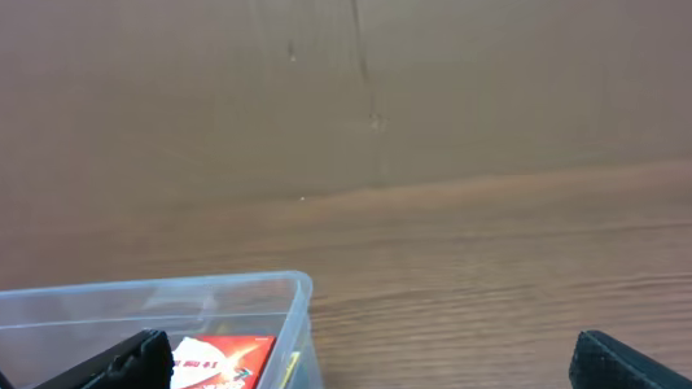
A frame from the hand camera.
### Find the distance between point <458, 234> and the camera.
Approx. 48 cm.

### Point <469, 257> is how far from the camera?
Approx. 43 cm.

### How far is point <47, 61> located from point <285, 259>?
Approx. 51 cm.

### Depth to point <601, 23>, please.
Approx. 51 cm.

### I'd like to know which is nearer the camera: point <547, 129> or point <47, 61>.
Point <547, 129>.

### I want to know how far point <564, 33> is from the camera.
Approx. 52 cm.

